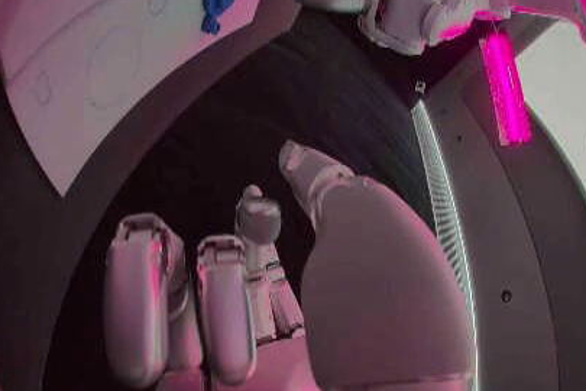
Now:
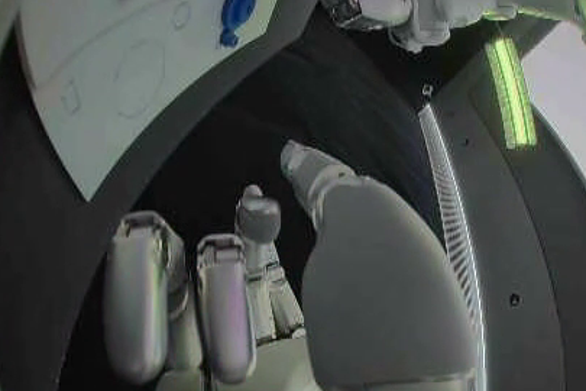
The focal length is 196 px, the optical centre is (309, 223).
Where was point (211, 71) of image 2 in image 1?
[194, 61]
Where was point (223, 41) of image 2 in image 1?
[205, 28]
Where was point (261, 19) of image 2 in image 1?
[247, 6]
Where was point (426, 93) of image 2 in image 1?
[418, 90]
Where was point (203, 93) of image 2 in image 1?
[185, 83]
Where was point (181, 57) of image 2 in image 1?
[159, 44]
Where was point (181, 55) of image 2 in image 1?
[159, 42]
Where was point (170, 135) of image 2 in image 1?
[149, 127]
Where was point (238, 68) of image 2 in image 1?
[223, 59]
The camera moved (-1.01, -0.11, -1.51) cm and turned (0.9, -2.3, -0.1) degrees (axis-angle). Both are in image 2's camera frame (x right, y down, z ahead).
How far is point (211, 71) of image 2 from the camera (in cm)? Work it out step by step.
Same point in image 1: (194, 61)
Lens distortion: too large to triangulate
Depth by eye ≈ 25.1 cm
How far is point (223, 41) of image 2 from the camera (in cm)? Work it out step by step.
Same point in image 1: (205, 28)
Lens distortion: too large to triangulate
Depth by eye ≈ 20.6 cm
